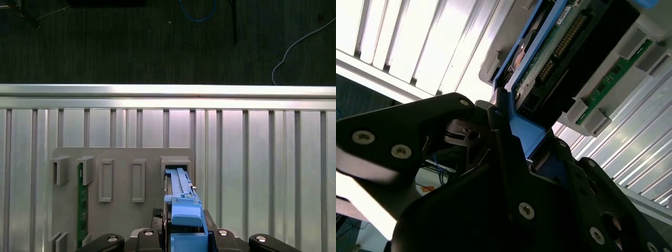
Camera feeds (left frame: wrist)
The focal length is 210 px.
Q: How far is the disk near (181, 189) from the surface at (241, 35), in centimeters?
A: 117.9 centimetres.
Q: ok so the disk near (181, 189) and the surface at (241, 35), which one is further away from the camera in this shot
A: The surface at (241, 35).
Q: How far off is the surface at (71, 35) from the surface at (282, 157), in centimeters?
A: 120.7 centimetres.
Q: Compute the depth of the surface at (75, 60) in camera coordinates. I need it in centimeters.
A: 112.4 centimetres.
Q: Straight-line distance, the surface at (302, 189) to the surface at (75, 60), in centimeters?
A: 117.4 centimetres.
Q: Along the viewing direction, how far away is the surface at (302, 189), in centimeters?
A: 31.1 centimetres.
